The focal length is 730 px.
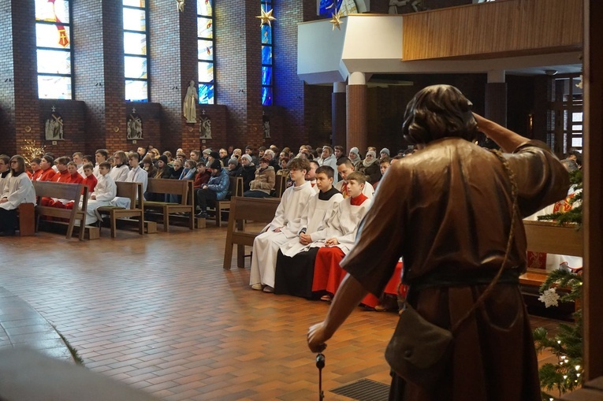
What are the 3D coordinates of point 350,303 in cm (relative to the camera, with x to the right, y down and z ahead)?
(15, 33, 230)

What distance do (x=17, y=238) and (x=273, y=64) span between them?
16.1 meters

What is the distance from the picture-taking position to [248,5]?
25.0 meters

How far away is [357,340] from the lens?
602 centimetres

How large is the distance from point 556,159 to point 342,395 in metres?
2.66

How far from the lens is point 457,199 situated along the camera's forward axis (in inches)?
88.0

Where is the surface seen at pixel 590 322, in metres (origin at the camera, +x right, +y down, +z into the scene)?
(0.98, 0.41, 2.47)

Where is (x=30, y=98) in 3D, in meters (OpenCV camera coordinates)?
(-7.38, -2.77, 19.86)

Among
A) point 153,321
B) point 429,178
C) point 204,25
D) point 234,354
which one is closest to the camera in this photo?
point 429,178

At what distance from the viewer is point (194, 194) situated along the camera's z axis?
1512cm

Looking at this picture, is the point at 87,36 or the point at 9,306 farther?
the point at 87,36

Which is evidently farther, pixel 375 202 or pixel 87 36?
pixel 87 36

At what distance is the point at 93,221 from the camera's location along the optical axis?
1310cm

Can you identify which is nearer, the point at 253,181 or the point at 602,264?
the point at 602,264

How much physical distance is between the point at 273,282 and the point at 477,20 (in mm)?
10562

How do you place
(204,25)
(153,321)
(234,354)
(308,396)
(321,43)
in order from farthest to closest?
(204,25) → (321,43) → (153,321) → (234,354) → (308,396)

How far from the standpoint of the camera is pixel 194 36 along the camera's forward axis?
2381 centimetres

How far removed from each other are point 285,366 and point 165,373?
2.79 feet

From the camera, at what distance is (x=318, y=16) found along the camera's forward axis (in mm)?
26234

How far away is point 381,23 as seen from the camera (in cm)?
1800

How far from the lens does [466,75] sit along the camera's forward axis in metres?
25.7

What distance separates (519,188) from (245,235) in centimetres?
690

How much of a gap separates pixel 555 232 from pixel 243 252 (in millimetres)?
4579
